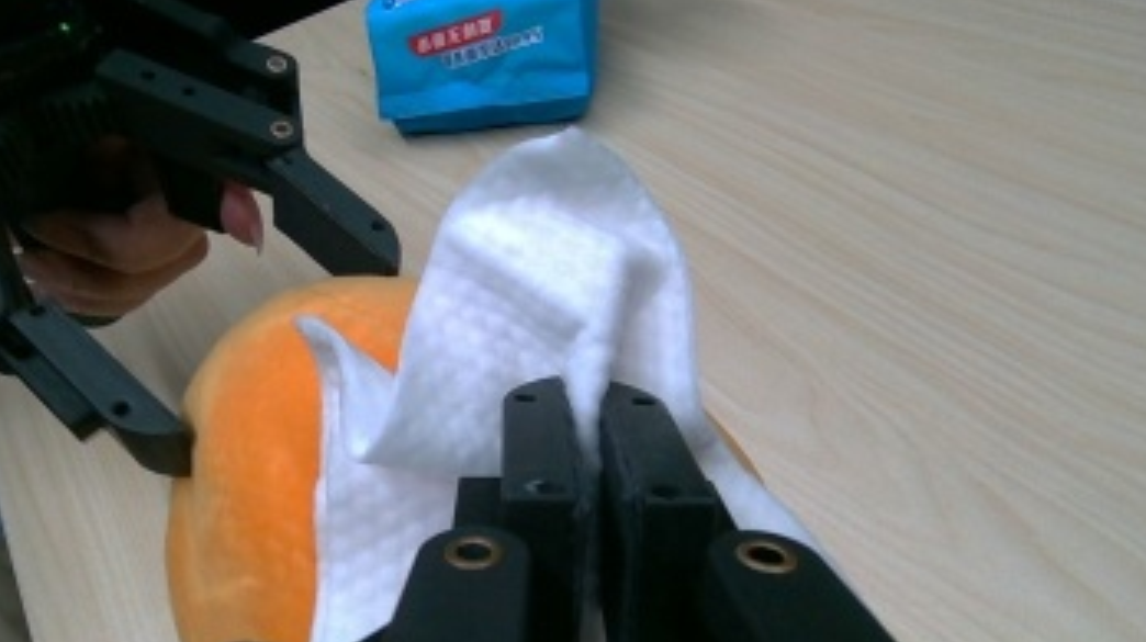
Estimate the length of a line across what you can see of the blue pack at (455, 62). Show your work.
True span ≈ 10.8 cm
Edge pixels: (377, 62), (594, 62)
Span in the image = 594 - 377 = 217 px
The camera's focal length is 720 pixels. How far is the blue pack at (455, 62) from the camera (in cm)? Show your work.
Distance = focal length · true span / span in the image = 720 · 10.8 / 217 = 35.8 cm
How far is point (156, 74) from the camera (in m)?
0.170
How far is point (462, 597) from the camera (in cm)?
6.2
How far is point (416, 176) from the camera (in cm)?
36.5
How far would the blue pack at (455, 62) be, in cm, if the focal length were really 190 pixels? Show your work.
Distance = focal length · true span / span in the image = 190 · 10.8 / 217 = 9.5 cm
